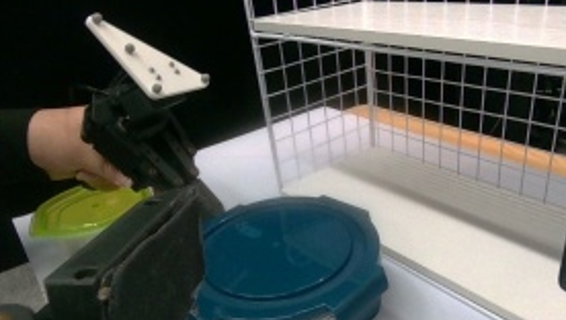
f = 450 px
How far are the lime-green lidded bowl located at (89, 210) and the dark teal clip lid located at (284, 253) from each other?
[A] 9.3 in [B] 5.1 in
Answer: A
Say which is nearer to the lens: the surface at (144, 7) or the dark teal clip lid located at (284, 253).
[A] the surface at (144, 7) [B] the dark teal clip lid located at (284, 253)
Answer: B
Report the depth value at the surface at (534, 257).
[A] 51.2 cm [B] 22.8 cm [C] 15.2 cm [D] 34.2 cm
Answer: D
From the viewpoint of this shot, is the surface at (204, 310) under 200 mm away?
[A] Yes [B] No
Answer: B
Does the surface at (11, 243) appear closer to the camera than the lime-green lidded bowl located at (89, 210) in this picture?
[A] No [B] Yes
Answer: A
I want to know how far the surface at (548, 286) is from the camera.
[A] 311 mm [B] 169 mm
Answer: A
